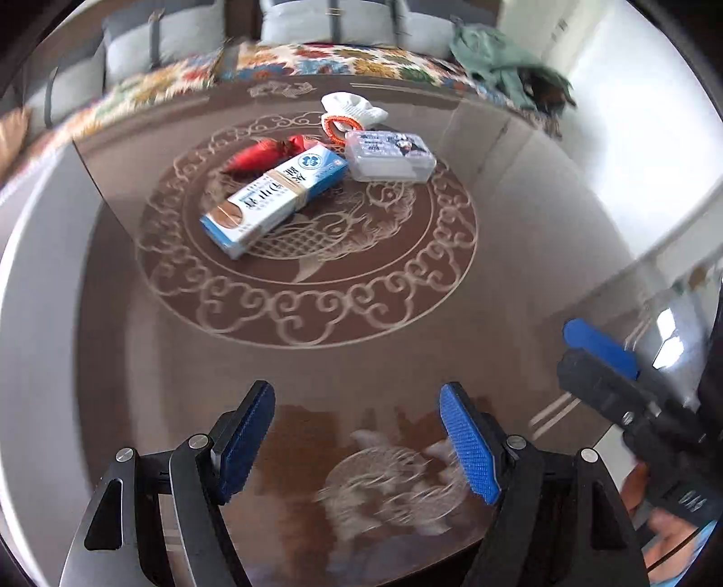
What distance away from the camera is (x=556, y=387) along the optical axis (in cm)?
21.5

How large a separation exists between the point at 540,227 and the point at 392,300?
0.861 feet

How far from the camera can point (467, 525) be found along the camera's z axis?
15.7 centimetres

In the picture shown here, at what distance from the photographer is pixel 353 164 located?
250mm

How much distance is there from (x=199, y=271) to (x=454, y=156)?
34.7 centimetres

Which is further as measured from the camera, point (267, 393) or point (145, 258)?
point (145, 258)

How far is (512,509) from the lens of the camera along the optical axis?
0.046 meters

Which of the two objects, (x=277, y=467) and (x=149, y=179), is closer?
(x=277, y=467)

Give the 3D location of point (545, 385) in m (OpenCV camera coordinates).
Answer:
(0.183, 0.069, 0.214)

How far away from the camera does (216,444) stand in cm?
7.2

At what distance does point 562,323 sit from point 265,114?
46.5 cm

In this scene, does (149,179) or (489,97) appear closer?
(149,179)

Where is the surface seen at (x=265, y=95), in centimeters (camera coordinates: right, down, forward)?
(-14.5, -35.5, 33.2)

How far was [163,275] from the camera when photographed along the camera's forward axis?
194 millimetres

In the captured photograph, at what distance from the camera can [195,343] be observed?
0.180m

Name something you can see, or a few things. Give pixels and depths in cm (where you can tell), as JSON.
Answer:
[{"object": "blue-and-white carton", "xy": [276, 190], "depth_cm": 21.3}, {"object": "brown glass-topped table", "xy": [520, 253]}, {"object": "clear plastic case", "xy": [390, 156]}, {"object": "carved medallion", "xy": [307, 235], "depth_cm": 23.1}, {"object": "white glove", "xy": [355, 106], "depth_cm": 27.9}, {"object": "red packet", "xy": [262, 155], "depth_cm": 23.2}]

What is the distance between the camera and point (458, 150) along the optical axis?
337 millimetres

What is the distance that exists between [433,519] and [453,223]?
0.273 metres
